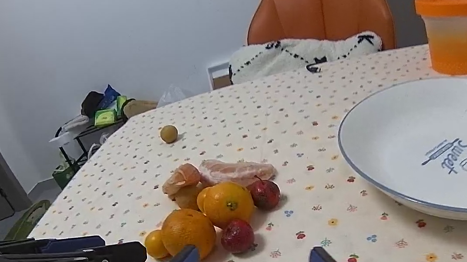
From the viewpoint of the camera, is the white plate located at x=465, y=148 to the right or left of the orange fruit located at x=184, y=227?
Right
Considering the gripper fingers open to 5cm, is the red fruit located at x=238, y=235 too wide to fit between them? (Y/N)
N
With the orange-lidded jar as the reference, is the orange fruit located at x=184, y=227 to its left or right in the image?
Left
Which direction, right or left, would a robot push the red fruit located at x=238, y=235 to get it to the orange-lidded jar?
Right
